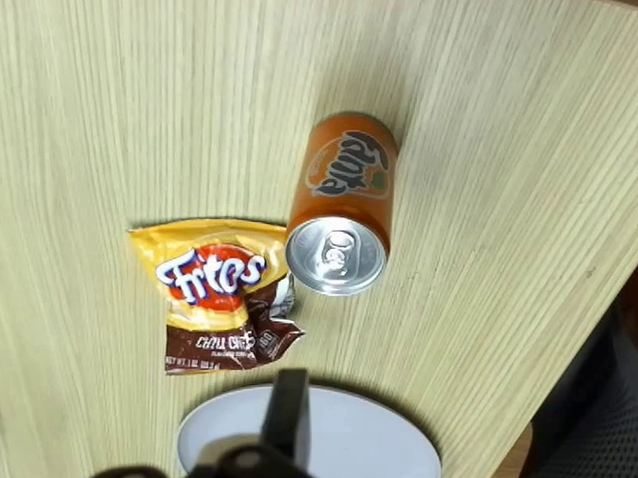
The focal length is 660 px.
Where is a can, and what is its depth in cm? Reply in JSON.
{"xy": [337, 250], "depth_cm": 34.5}
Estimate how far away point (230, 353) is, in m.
0.52
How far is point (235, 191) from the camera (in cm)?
44.7
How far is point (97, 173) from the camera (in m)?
0.45
